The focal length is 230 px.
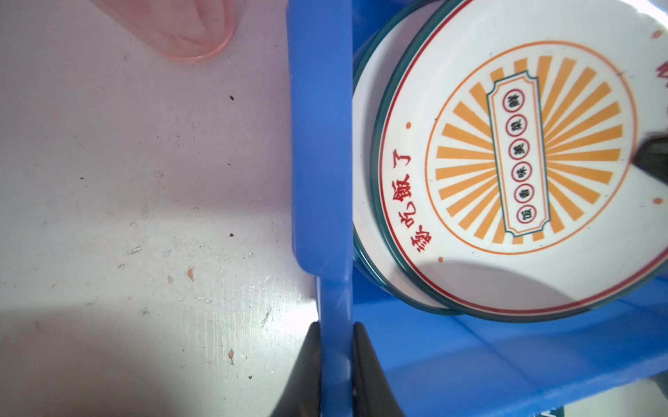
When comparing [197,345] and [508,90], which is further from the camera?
[197,345]

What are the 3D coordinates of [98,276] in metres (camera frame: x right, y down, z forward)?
(-0.145, 0.041, 0.143)

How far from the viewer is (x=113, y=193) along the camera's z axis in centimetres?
14.2

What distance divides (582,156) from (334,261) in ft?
0.583

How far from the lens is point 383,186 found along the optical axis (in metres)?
0.138

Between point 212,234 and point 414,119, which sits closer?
point 414,119

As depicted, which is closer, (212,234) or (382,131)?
(382,131)

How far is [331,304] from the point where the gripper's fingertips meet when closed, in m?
0.023

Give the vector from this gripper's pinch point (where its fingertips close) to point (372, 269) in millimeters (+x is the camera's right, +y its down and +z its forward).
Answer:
(24, -14, 49)

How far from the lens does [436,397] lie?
0.366 ft

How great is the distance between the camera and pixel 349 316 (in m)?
0.083

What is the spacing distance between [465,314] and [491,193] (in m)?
0.079

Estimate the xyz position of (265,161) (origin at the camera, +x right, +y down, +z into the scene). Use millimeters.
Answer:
(-48, -28, 162)

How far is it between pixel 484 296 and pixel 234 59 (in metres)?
0.224

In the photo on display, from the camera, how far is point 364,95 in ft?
0.433

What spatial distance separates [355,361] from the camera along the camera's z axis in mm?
74

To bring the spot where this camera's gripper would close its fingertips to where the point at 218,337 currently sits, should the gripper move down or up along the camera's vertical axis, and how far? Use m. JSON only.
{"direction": "down", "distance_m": 0.037}

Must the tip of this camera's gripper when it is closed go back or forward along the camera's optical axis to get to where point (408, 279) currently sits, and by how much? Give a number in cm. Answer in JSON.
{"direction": "forward", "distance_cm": 5.8}

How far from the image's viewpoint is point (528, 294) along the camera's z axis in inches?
6.38

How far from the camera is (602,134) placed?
0.472ft

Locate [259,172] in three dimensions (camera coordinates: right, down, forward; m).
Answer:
(-0.052, -0.021, 0.162)

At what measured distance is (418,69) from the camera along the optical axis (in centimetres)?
12.8

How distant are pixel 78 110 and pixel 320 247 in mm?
166

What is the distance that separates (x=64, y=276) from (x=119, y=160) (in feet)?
0.235

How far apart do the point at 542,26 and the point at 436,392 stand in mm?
190
